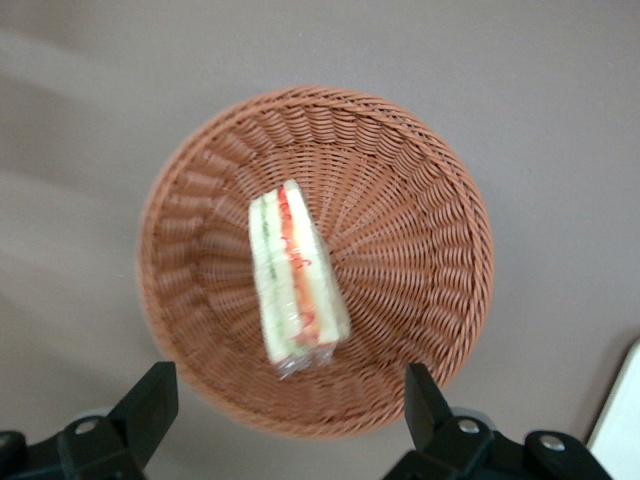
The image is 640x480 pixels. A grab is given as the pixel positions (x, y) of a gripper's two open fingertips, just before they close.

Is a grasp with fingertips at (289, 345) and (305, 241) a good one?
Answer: No

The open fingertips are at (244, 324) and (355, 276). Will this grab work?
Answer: Yes

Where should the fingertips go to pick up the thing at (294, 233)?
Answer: [[244, 301], [350, 287]]

